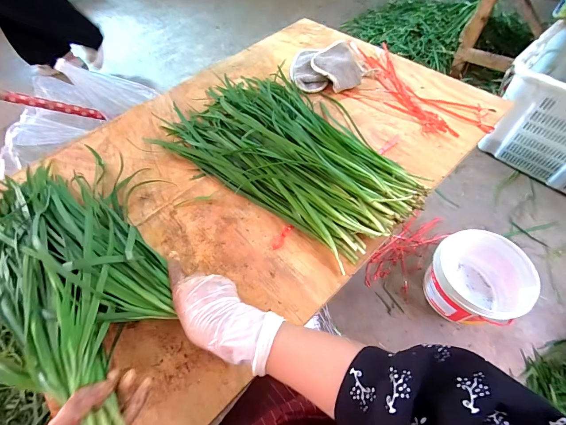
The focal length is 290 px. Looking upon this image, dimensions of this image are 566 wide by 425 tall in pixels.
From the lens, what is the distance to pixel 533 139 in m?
1.049

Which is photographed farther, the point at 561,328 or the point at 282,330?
the point at 561,328

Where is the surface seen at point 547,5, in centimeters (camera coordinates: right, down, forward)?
(155.4, -121.8, 171.1)

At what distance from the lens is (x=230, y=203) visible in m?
0.508

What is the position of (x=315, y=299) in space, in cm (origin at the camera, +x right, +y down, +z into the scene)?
(4.6, 12.1, 40.6)

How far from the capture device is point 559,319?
862 mm

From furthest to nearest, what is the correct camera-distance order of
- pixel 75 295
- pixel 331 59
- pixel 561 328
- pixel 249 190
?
pixel 561 328, pixel 331 59, pixel 249 190, pixel 75 295

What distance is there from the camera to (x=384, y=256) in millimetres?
994

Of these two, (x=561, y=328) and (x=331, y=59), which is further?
(x=561, y=328)

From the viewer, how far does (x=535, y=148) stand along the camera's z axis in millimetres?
1064

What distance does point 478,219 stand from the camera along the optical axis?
3.503 feet

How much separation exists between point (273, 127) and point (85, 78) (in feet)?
1.586

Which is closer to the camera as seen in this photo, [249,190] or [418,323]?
[249,190]

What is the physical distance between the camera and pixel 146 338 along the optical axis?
39.2 centimetres

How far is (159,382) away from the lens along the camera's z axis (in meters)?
0.362

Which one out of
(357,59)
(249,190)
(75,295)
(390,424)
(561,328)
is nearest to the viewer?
(390,424)

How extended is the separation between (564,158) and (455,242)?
0.522 meters

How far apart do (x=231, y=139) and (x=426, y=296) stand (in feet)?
2.520

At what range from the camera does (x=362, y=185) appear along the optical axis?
0.430m

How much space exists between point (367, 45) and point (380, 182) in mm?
504

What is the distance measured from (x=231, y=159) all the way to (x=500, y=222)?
1.037 m

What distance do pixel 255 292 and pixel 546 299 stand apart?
38.26 inches

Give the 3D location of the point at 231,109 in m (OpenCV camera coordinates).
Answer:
(-0.099, -0.199, 0.562)
